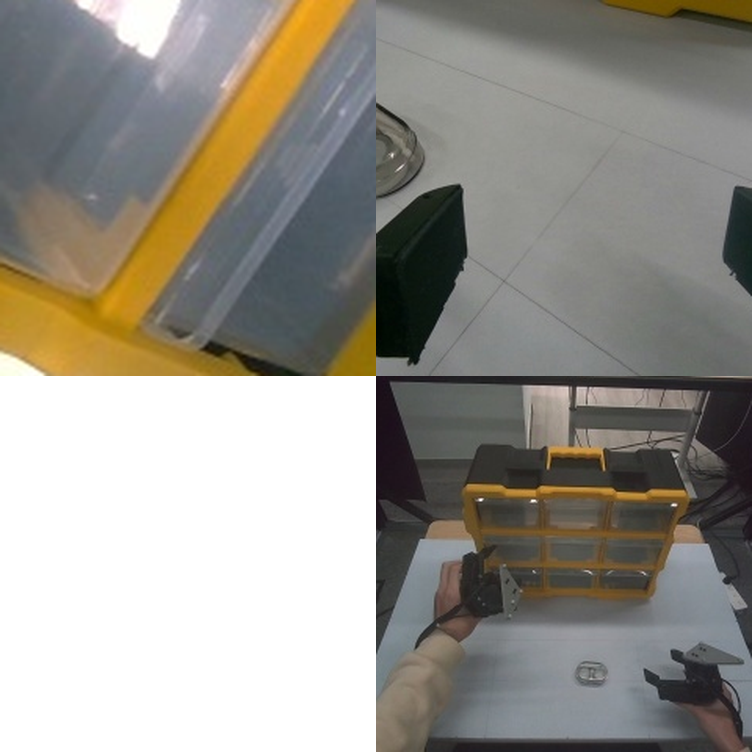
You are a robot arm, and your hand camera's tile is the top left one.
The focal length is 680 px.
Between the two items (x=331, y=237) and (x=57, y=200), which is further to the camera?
(x=331, y=237)

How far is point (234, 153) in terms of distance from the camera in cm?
16.9

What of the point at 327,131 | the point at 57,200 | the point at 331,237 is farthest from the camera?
the point at 331,237

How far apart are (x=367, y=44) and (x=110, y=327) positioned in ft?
0.307

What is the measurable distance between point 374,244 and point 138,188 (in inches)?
3.46

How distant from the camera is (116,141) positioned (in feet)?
0.513

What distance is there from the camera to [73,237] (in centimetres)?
15.9

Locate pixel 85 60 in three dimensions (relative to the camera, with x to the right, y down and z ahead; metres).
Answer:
(-0.023, -0.028, 0.146)

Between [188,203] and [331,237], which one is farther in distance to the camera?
[331,237]

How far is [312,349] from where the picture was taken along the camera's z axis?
0.731ft

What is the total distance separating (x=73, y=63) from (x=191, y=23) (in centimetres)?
3.0

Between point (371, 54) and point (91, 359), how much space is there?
10.1 centimetres

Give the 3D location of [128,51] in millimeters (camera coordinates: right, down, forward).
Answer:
(-14, -31, 150)

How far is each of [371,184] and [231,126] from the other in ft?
0.193

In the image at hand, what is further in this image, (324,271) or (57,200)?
(324,271)

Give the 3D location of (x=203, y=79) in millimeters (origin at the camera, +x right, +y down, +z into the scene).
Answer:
(3, -26, 161)

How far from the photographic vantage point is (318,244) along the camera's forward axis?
8.07 inches

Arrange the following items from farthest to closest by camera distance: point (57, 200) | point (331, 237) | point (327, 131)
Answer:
point (331, 237) → point (327, 131) → point (57, 200)

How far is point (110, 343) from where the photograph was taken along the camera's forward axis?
0.165 metres

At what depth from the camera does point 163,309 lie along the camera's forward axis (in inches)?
6.96

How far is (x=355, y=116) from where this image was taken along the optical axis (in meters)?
0.176

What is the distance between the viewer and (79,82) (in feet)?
0.483

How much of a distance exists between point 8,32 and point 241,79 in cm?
5.9
